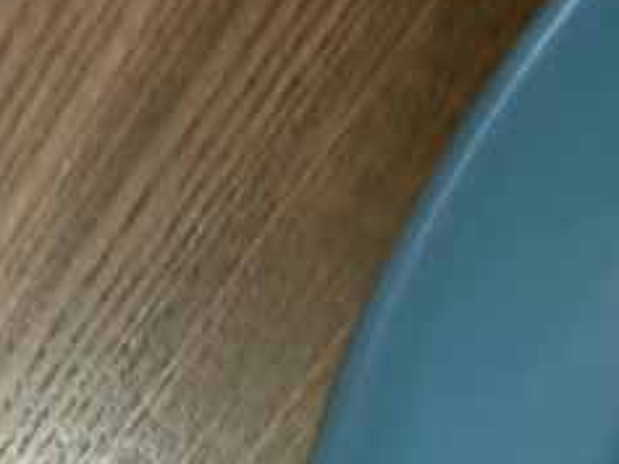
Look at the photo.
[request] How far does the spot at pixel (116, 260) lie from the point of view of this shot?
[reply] Roughly 4.5 in.
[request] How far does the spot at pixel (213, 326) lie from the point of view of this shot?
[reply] Roughly 4.5 in.
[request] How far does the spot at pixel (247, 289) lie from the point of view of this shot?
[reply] Roughly 4.5 in.
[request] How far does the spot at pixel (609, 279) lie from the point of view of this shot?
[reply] Roughly 3.4 in.
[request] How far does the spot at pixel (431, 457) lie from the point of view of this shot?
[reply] Roughly 3.4 in.
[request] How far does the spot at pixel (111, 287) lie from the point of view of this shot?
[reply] Roughly 4.6 in.
